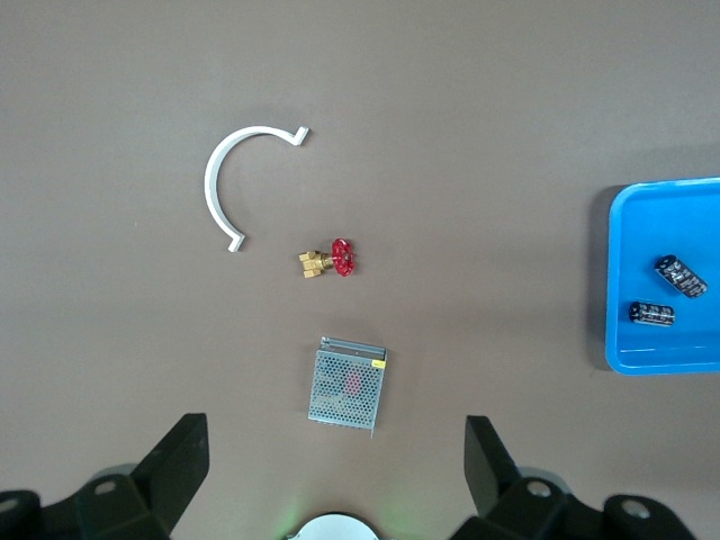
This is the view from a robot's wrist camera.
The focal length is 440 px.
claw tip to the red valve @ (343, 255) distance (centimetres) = 43
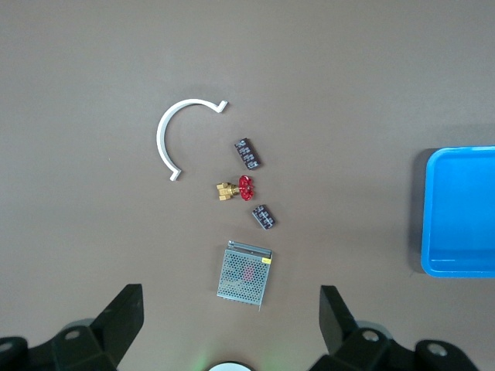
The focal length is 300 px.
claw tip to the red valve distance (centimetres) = 44
